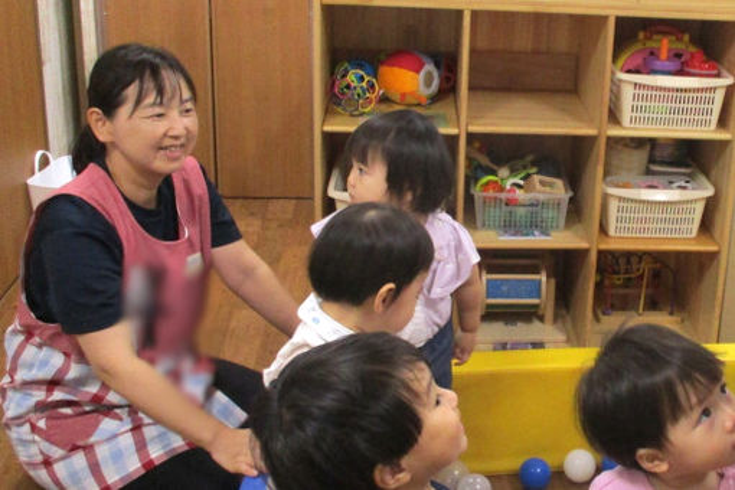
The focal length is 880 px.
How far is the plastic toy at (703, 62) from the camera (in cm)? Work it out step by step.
Edges: (683, 67), (719, 68)
Actual size ≈ 9.4 cm
Size in pixels = √((719 − 683)² + (68 − 67)²) = 36 px
Distance from the camera = focal length × actual size ÷ size in pixels = 880 × 9.4 ÷ 36 = 229.8 cm
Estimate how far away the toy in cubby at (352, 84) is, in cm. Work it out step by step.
Edges: (357, 59), (357, 116)
Actual size ≈ 15.2 cm
Size in pixels = 116 − 59 = 57 px
Distance from the camera = focal length × actual size ÷ size in pixels = 880 × 15.2 ÷ 57 = 234.7 cm
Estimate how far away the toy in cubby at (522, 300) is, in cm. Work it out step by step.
Edges: (523, 253), (523, 348)
Actual size ≈ 27.1 cm
Size in pixels = 348 − 253 = 95 px
Distance from the camera = focal length × actual size ÷ size in pixels = 880 × 27.1 ÷ 95 = 251.0 cm
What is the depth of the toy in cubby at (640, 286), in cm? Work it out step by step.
Edges: (595, 286), (676, 286)
Actual size ≈ 24.2 cm
Size in pixels = 676 − 595 = 81 px
Distance from the camera = focal length × actual size ÷ size in pixels = 880 × 24.2 ÷ 81 = 262.9 cm
